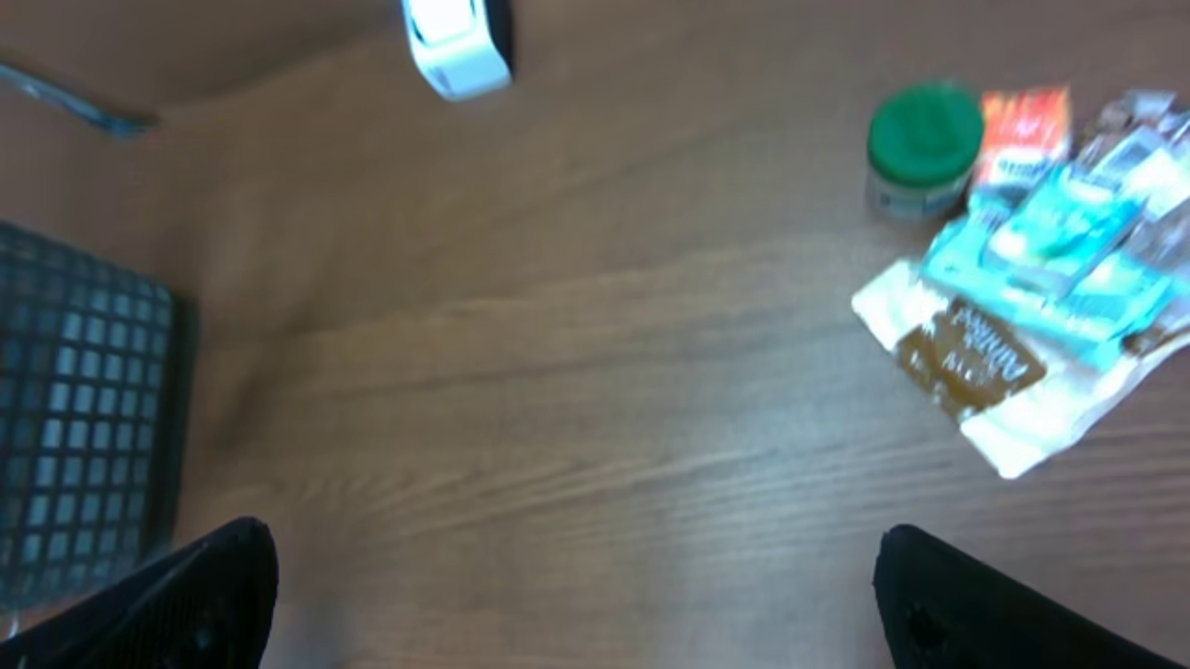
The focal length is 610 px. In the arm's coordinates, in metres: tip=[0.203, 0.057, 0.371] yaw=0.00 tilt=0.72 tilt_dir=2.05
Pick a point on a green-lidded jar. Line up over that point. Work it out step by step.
Green-lidded jar: pixel (926, 121)
Spot straight below the gripper: (790, 474)
Gap right in the picture: about 0.102 m
Gap up in the picture: about 0.221 m
Picture right, in the arm's axes = (cos(yaw), sin(yaw)) = (cos(0.00), sin(0.00)) = (1.000, 0.000)
Picture up, in the arm's axes = (-sin(yaw), cos(yaw)) = (0.000, 1.000)
Move = gap right * picture right + gap up * picture up = 0.102 * (1.000, 0.000) + 0.221 * (0.000, 1.000) = (0.102, 0.221) m
Goal = tip + move = (0.203, 0.057) + (0.102, 0.221) = (0.305, 0.278) m
Length of the move = sqrt(0.102^2 + 0.221^2) = 0.243 m
Lined up to begin with (within 0.02 m)? 0.243 >= 0.02, so no
